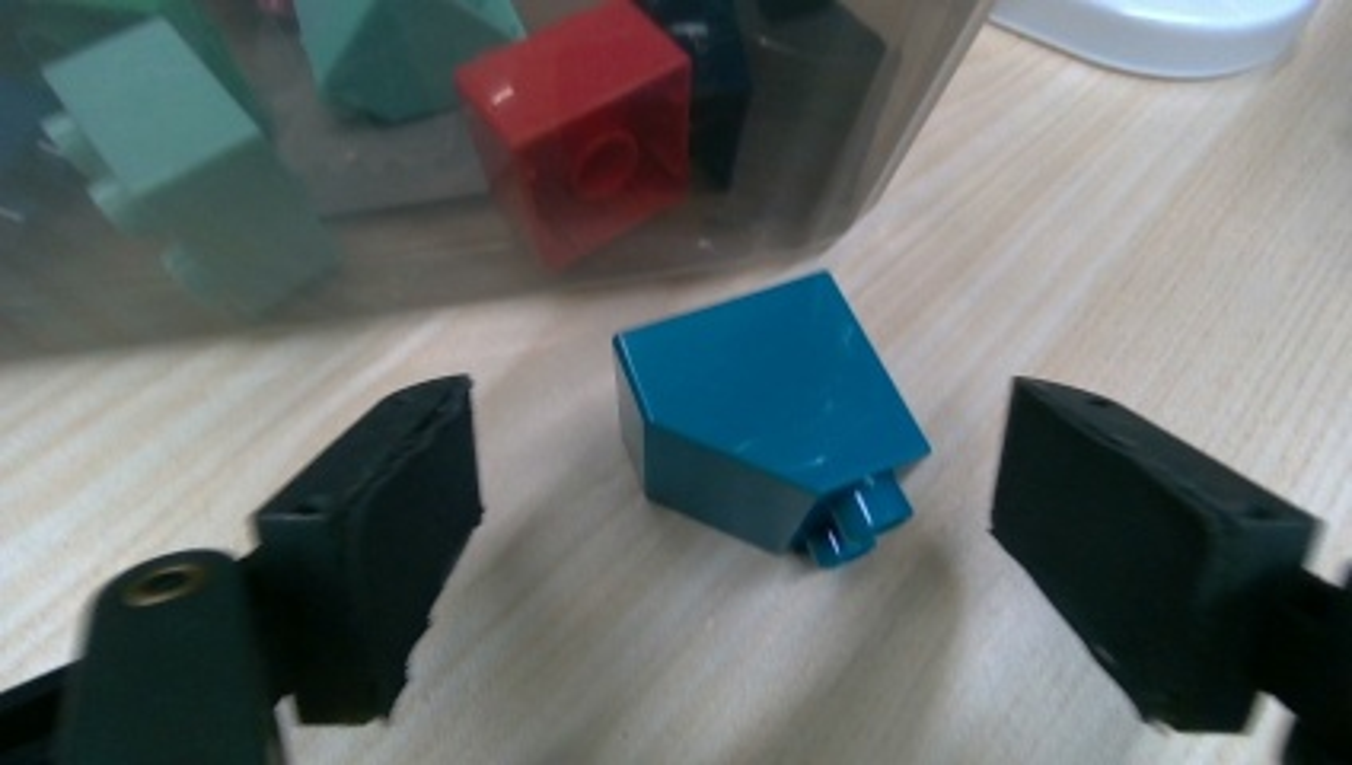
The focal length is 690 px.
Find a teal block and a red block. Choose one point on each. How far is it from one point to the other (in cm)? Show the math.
Teal block: at (766, 409), depth ≈ 8.8 cm
Red block: at (581, 135), depth ≈ 9.5 cm
Difference across the image ≈ 4.5 cm
Depth difference = 9.5 - 8.8 = 0.7 cm
Straight-line distance = √(difference across the image² + depth difference²) = √(4.5² + 0.7²) = 4.6 cm
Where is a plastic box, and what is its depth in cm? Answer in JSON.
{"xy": [396, 253], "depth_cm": 11.1}
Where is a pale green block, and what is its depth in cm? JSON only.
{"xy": [183, 176], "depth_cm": 8.9}
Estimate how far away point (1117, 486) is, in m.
0.070
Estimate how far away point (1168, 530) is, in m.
0.064
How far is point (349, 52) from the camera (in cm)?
7.6
